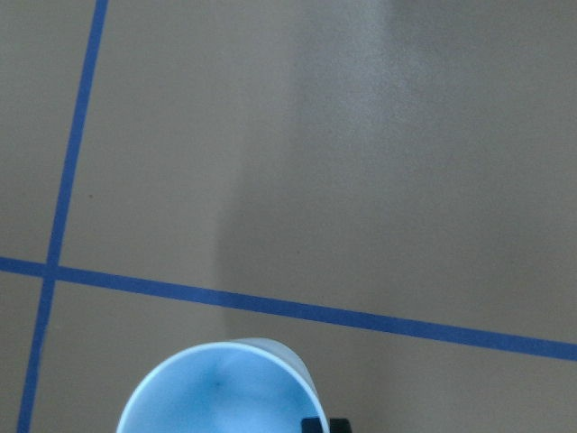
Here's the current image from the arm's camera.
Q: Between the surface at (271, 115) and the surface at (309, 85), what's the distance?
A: 3.3 centimetres
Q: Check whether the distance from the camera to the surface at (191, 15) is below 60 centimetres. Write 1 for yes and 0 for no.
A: 1
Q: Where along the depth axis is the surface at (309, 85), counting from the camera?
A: 28.7 centimetres
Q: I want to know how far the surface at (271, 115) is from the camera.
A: 28.8 centimetres
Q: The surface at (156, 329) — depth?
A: 28.3 centimetres
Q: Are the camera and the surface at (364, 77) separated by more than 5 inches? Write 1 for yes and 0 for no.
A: 1
